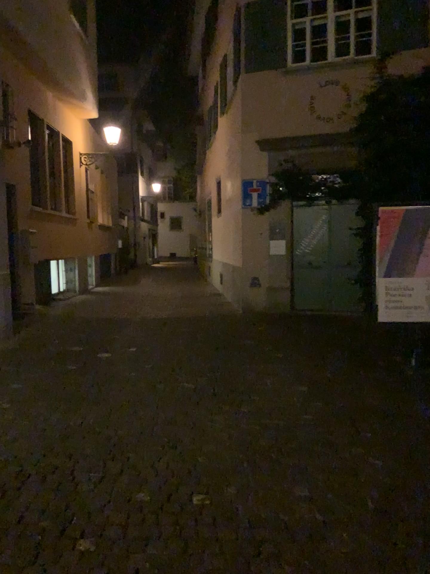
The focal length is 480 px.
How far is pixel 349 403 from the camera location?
4.47m

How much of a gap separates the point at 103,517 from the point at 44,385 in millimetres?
2432

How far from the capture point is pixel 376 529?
2.65 m

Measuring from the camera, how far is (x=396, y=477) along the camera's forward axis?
3234mm

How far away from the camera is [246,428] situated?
3945 mm

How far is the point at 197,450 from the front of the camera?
139 inches

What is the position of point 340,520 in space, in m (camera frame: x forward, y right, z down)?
(2.74, 0.73, 1.37)

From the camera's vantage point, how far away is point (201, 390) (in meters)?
4.84

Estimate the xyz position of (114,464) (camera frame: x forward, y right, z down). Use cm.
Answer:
(327, -68, 126)

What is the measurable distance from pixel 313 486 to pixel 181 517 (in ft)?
3.06

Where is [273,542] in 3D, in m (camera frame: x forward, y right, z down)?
(2.52, 0.31, 1.38)

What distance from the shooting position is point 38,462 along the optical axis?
3260 mm

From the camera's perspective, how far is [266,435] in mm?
3834

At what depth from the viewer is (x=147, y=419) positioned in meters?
4.07
